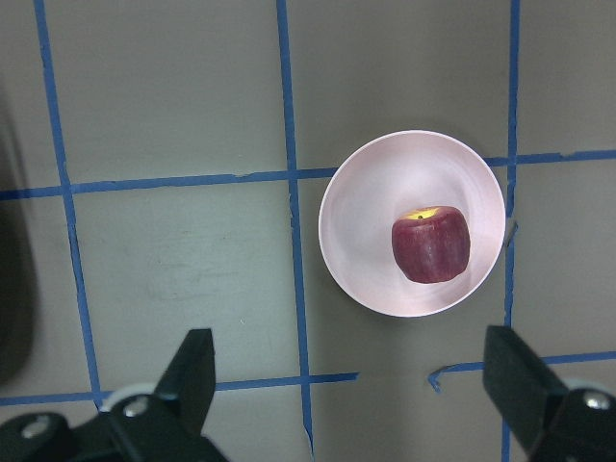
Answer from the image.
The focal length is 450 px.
Q: Sweeping your eyes across from the left edge, would the apple be seen after or before the midpoint? Answer in JSON.
A: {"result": "after"}
Q: For a close-range photo scan at the same distance, which of the plate at [402, 172] or the apple would take fewer shots to cover completely? Answer in JSON.
A: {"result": "the apple"}
Q: Which item needs only a narrow doorway for the arm to carry it through, the plate at [402, 172] or the apple? Answer in JSON.
A: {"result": "the apple"}
Q: Is the apple neither right of the centre nor in the exact middle of the photo? Answer in JSON.
A: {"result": "no"}
Q: To get the plate at [402, 172] centred in the shot as soon as possible, should the camera turn right or left? Answer in JSON.
A: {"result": "right"}
Q: If the left and right halves of the photo were swapped, would the plate at [402, 172] end up in the left half? Answer in JSON.
A: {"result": "yes"}
